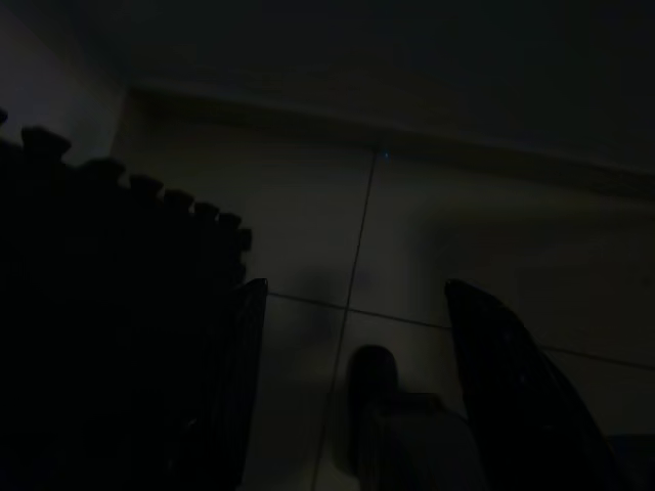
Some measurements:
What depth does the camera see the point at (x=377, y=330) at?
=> about 64.5 cm
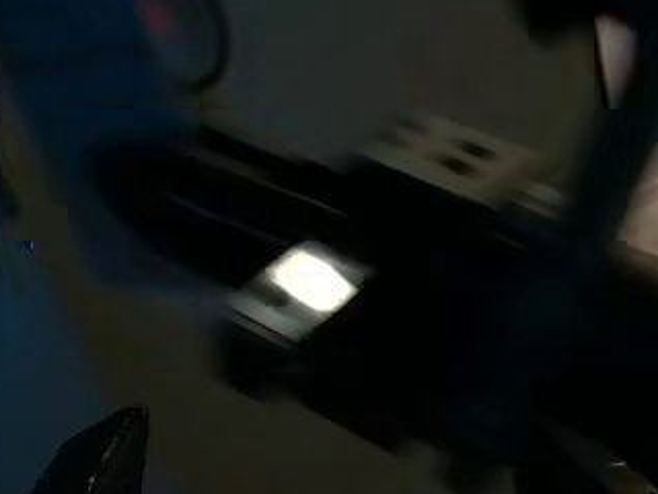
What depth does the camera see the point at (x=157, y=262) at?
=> about 18.0 cm
